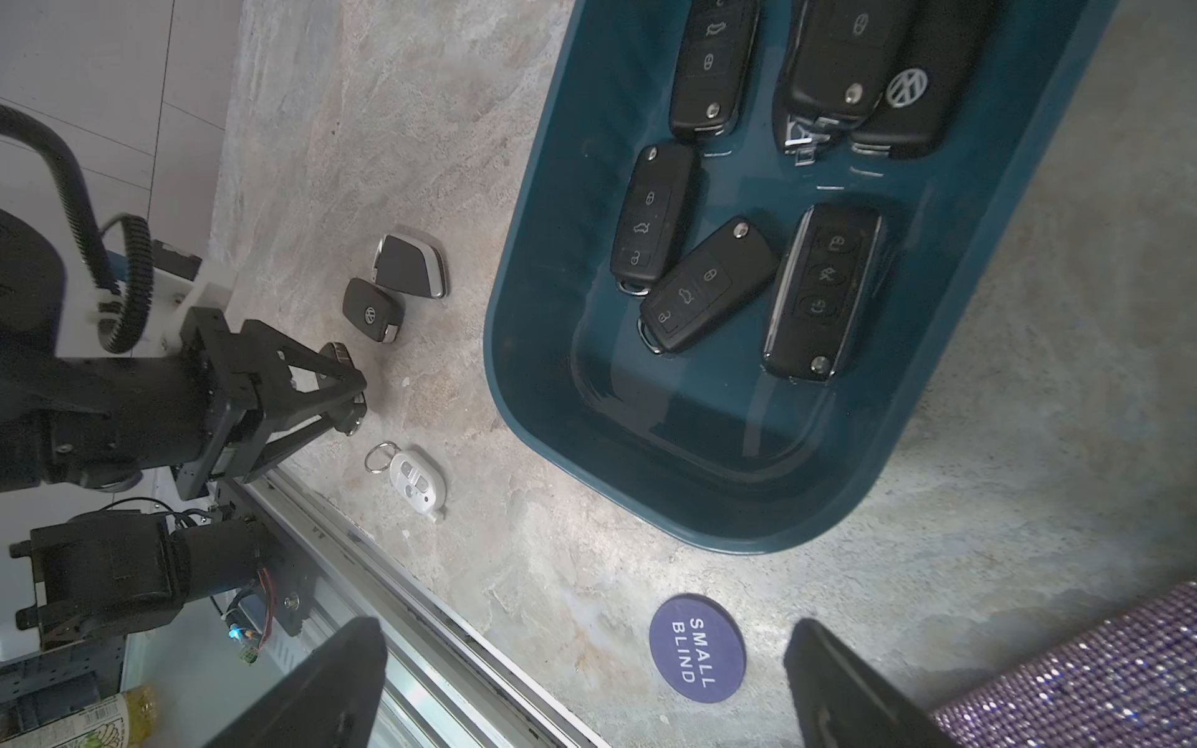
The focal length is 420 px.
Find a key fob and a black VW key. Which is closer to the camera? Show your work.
Key fob: at (729, 266), depth ~ 19.4 cm
Black VW key: at (845, 35), depth ~ 15.4 cm
Compare the depths: 15.4 < 19.4
Closer to the camera: black VW key
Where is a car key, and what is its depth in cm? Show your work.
Pixel: (717, 42)
Edge pixels: (677, 61), (747, 75)
Size in pixels = sqrt((747 - 677)**2 + (75 - 61)**2) = 71 px
Physical size ~ 3.4 cm
Distance = focal length * physical size / size in pixels = 420 * 3.4 / 71 = 20.1 cm
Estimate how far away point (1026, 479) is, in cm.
15.5
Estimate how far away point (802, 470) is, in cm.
18.1
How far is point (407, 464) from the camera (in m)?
0.320
